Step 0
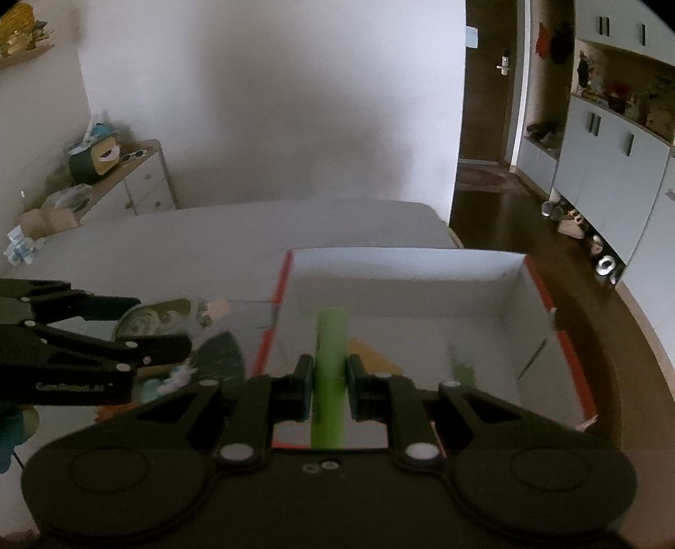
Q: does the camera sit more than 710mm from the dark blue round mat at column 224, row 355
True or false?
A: False.
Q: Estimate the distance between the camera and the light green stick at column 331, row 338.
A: Approximately 147mm.
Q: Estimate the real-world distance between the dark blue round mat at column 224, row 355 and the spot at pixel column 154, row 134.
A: Approximately 1222mm.
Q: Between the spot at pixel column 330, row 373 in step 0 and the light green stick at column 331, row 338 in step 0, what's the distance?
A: Approximately 20mm.
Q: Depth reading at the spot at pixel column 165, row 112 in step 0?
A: Approximately 1032mm.
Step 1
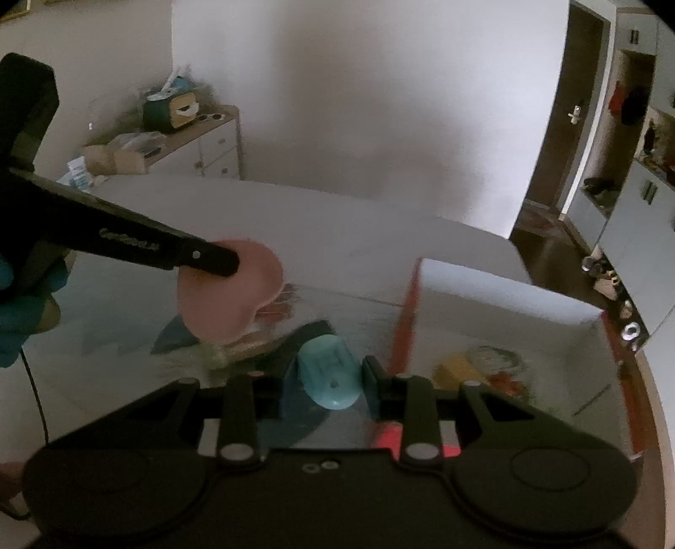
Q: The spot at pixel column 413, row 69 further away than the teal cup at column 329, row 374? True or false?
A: True.
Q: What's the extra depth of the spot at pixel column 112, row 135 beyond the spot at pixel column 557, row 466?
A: Approximately 765mm.
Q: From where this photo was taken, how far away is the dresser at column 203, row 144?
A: Approximately 999mm.
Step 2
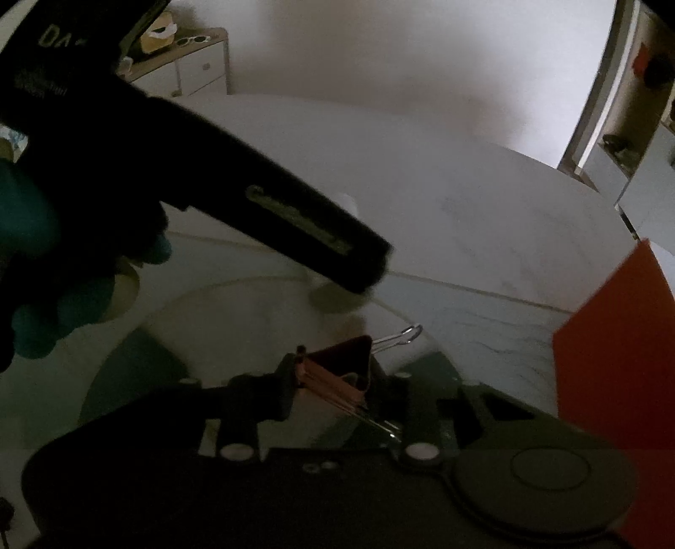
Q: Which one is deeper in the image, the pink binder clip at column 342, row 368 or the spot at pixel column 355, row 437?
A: The spot at pixel column 355, row 437.
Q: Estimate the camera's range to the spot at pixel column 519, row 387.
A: Approximately 171mm.
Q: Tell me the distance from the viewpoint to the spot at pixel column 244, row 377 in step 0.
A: Approximately 350mm.
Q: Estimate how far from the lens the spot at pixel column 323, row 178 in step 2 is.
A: Approximately 281mm.
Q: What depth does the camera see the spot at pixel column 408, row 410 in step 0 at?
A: Approximately 77mm.
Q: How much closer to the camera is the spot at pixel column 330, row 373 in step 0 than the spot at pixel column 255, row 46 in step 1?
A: 827mm.
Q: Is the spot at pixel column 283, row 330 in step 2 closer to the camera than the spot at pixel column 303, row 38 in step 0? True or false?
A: True.
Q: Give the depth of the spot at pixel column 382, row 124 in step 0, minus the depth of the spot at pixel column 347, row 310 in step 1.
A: 671mm.
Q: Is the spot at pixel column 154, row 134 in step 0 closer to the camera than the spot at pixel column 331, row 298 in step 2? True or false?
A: False.
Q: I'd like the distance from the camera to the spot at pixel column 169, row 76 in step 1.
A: Approximately 1043mm.
